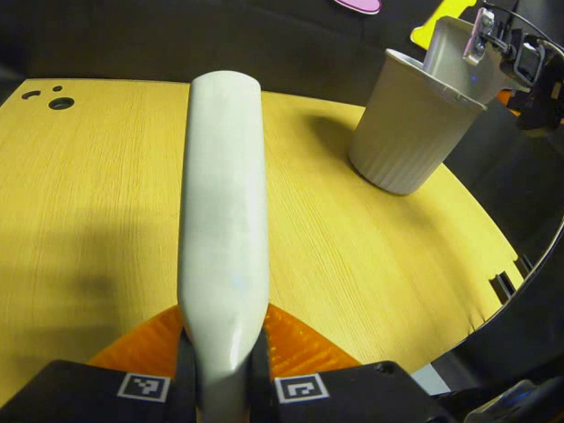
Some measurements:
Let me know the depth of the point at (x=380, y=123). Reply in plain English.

The point at (x=380, y=123) has a depth from the camera of 0.51 meters.

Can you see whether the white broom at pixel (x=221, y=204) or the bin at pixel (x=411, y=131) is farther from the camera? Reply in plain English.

Between the white broom at pixel (x=221, y=204) and the bin at pixel (x=411, y=131), the one lying at greater depth is the bin.

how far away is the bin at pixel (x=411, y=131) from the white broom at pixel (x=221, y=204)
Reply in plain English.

Straight-line distance, the white broom at pixel (x=221, y=204) to the bin at pixel (x=411, y=131): 0.47 meters.

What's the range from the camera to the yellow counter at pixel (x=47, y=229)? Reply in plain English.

The yellow counter at pixel (x=47, y=229) appears at a camera distance of 0.27 meters.

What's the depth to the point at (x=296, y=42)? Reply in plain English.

The point at (x=296, y=42) lies at roughly 0.59 meters from the camera.

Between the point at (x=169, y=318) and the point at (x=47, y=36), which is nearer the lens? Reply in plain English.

Measured from the camera, the closer of the point at (x=47, y=36) and the point at (x=169, y=318) is the point at (x=169, y=318).

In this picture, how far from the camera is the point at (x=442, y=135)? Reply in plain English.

Along the camera's viewing axis, the point at (x=442, y=135) is 0.46 meters out.

